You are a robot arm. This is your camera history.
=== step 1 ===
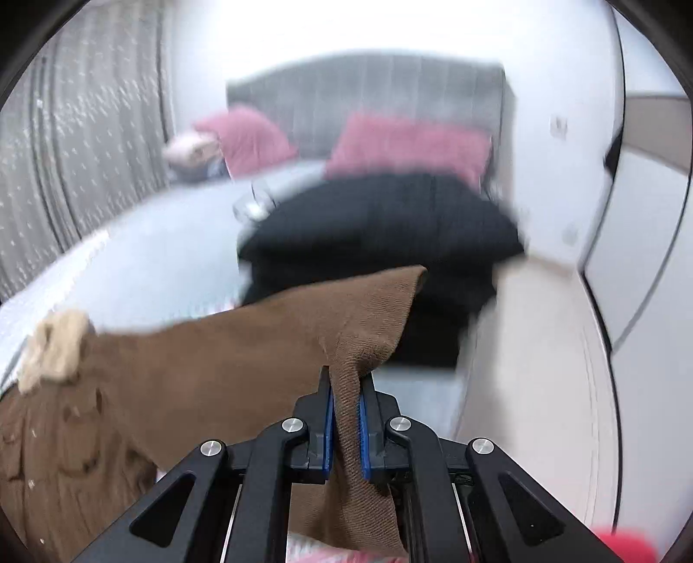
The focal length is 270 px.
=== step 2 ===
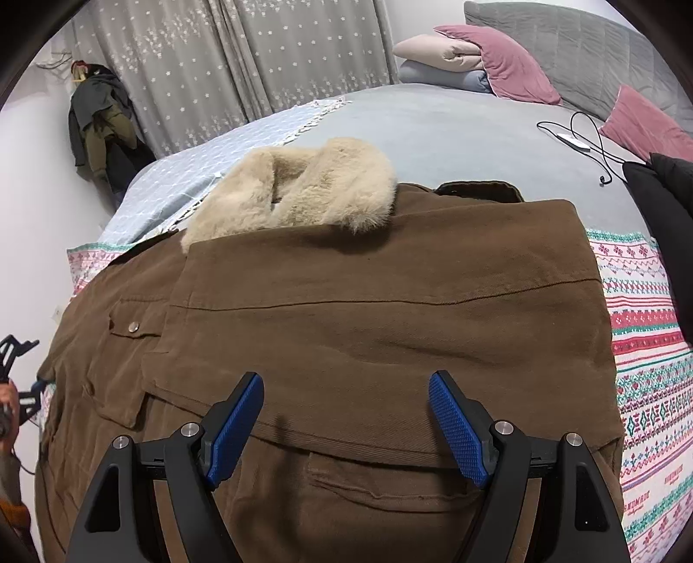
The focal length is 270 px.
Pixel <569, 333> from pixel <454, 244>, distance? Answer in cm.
11.0 cm

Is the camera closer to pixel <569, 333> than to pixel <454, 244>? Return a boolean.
True

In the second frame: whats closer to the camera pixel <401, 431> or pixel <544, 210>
Pixel <401, 431> is the nearer one.

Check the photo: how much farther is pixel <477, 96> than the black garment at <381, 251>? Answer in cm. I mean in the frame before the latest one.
Close to 69.2 cm.

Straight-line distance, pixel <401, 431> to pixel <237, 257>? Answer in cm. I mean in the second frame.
Roughly 19.5 cm.

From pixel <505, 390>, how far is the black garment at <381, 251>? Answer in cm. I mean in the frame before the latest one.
roughly 84.3 cm

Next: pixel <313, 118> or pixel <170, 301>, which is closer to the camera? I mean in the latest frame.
Pixel <170, 301> is closer to the camera.

